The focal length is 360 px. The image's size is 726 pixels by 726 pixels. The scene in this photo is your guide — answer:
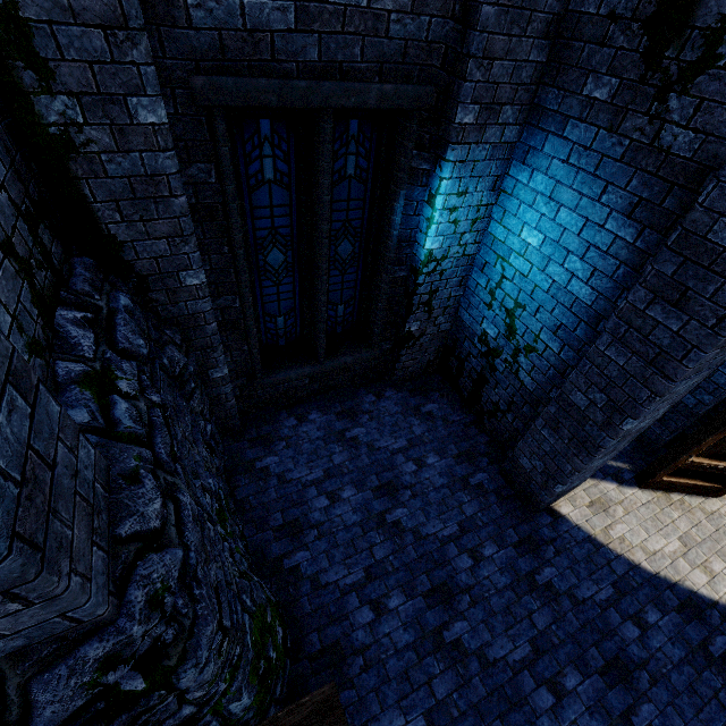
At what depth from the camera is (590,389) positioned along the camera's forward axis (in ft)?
13.4

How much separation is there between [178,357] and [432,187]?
11.9 ft

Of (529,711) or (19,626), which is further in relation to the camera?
(529,711)

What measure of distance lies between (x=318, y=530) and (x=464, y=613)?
210cm

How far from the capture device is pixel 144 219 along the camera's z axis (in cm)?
329

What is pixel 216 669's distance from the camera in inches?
96.4

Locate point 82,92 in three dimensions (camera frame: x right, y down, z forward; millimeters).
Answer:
(-1991, -1919, 2574)

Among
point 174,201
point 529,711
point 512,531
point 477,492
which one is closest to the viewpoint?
point 174,201

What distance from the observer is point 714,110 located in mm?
2875

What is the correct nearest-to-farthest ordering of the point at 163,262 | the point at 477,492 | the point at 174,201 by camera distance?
the point at 174,201, the point at 163,262, the point at 477,492

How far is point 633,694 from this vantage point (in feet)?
13.5

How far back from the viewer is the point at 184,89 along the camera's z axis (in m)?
3.01

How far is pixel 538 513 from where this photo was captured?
550 centimetres

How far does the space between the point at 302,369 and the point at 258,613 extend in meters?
3.33

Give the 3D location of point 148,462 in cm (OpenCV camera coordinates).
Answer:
(-140, 65, 237)

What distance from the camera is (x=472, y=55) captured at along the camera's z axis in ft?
11.6

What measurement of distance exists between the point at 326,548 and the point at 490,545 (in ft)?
7.55

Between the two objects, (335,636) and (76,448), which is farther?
(335,636)

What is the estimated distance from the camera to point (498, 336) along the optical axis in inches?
221

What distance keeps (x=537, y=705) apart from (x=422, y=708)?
128cm

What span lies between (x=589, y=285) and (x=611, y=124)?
5.14 feet

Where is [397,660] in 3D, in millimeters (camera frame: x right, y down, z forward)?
(392, 3371, 4109)

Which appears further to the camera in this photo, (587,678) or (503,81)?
(587,678)
